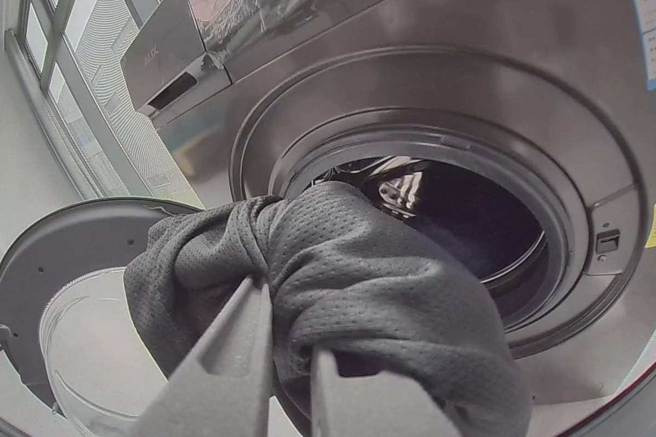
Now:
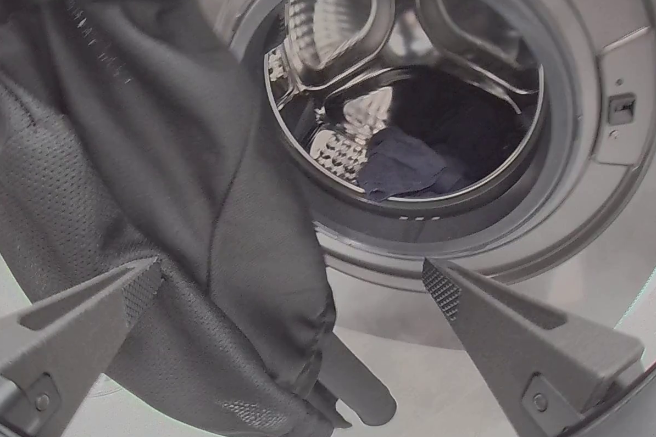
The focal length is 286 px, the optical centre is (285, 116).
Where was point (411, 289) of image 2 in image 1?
hidden
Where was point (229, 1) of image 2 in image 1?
[280, 161]
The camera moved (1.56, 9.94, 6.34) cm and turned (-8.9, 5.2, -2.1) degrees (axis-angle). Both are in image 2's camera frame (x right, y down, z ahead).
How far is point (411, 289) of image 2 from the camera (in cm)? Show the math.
Match in image 1: hidden, so can't triangulate
Depth ≈ 31.8 cm
